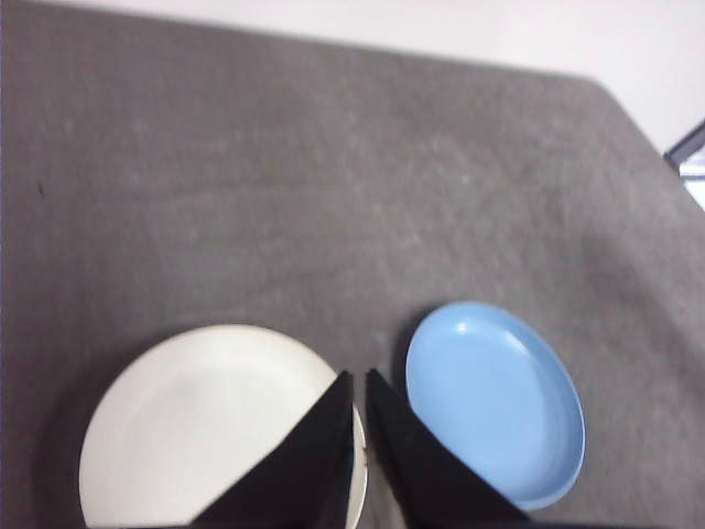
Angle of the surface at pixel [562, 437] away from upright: 59 degrees
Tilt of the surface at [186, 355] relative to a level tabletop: 38 degrees
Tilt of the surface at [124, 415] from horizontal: 45 degrees
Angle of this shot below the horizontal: 49 degrees
